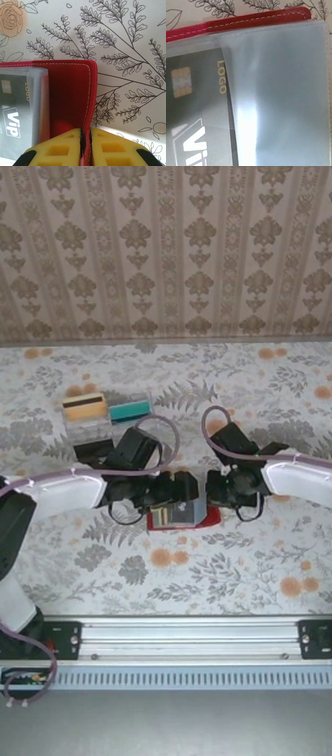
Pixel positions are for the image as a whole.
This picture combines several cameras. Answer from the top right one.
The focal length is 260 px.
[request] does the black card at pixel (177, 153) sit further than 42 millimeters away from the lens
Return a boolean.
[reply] true
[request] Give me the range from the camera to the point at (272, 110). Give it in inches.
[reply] 4.8 inches
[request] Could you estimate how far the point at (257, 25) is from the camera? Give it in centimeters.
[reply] 13.6 centimeters
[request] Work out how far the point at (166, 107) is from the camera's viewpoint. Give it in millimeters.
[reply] 96 millimeters
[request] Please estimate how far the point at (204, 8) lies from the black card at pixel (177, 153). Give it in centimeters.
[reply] 6.3 centimeters
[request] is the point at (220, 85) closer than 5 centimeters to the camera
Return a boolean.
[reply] false
